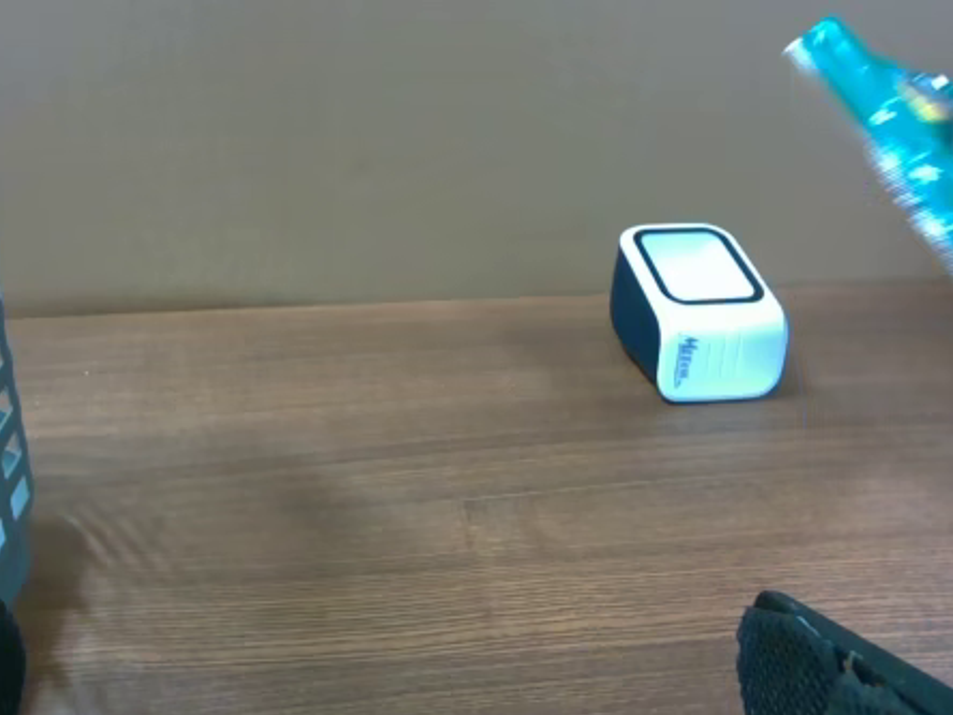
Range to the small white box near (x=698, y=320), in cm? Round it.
approx. 45 centimeters
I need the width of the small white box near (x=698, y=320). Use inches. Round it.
approx. 5 inches
